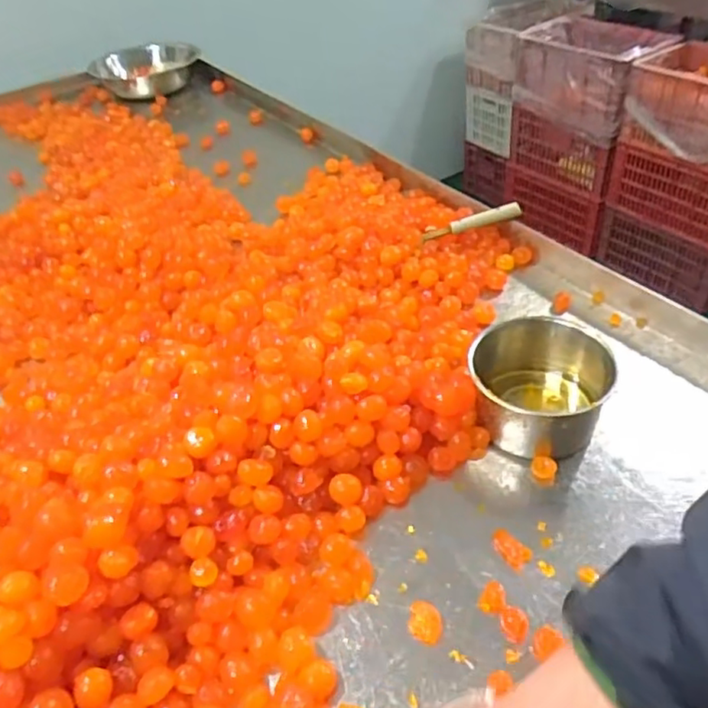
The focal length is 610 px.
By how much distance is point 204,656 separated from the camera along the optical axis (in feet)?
1.68

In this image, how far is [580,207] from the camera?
7.498 feet

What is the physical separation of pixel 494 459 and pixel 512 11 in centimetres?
207.0

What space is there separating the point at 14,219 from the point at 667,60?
184.3cm

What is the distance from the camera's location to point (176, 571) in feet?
1.76

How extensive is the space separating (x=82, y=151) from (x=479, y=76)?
5.345 feet

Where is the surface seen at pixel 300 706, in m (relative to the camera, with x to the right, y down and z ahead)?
(-0.042, 0.272, 0.474)

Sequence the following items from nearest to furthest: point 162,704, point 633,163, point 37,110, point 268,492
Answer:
point 162,704 < point 268,492 < point 37,110 < point 633,163

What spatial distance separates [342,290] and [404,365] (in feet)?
0.59

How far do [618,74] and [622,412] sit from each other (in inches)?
61.95

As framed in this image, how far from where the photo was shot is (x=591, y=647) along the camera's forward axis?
32.9 cm

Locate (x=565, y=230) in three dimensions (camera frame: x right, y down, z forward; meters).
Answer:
(0.828, -0.484, 2.403)

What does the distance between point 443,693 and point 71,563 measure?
0.31m

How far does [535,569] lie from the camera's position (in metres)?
0.57

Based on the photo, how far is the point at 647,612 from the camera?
30.9 centimetres

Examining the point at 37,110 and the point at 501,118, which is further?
the point at 501,118

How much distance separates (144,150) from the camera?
127.9 centimetres

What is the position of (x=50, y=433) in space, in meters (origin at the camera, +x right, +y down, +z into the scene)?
(-0.337, 0.088, 0.681)

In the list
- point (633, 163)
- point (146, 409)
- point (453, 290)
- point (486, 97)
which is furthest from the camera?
point (486, 97)

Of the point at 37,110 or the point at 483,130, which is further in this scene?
the point at 483,130

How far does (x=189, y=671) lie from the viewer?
0.49 m

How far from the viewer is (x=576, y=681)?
0.35m

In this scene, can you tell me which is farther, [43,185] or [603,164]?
[603,164]
